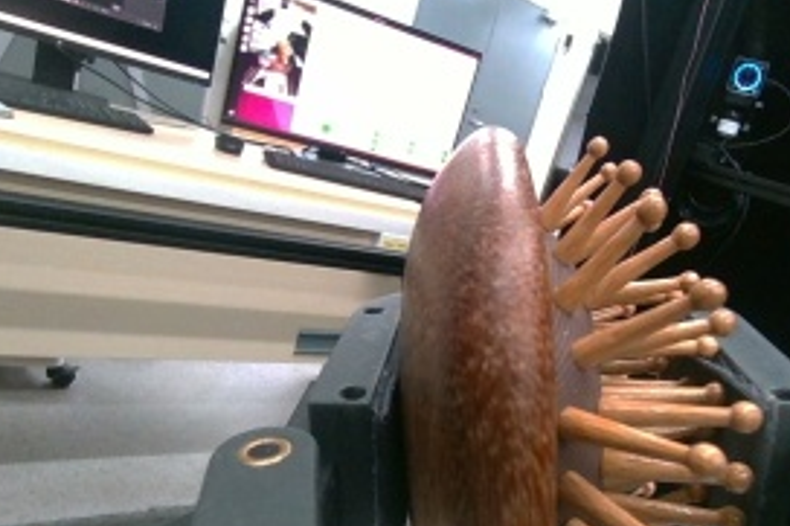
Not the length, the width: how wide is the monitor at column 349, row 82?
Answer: around 13.5 inches
